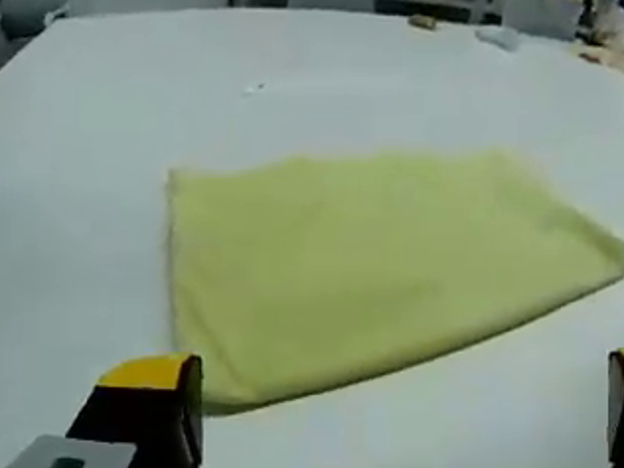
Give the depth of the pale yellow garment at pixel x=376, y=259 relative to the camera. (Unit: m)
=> 0.303 m
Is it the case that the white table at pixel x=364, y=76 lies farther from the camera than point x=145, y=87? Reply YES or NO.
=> YES
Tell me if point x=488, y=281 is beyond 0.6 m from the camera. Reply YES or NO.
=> NO
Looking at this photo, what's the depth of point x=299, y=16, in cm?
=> 95.6 cm
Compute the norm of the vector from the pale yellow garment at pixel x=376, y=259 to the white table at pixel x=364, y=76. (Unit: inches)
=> 16.6 in
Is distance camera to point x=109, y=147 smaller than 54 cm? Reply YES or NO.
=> YES
